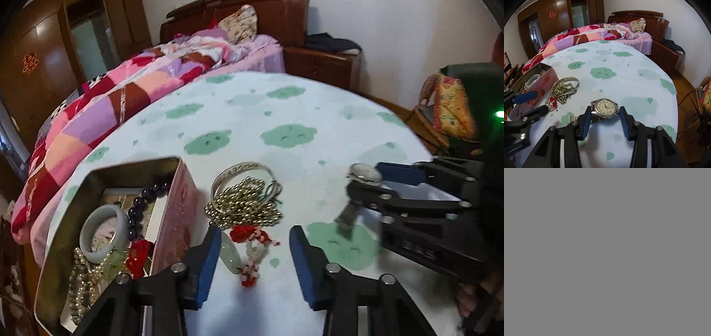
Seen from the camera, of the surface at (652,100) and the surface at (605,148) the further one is the surface at (652,100).
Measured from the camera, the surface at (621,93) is 15.4 cm away.
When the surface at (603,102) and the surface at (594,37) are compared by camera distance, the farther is the surface at (594,37).
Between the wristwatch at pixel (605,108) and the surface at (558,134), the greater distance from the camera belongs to the wristwatch at pixel (605,108).
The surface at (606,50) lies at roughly 29.2 cm from the camera.
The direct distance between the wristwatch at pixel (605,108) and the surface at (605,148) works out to 6.1 cm.
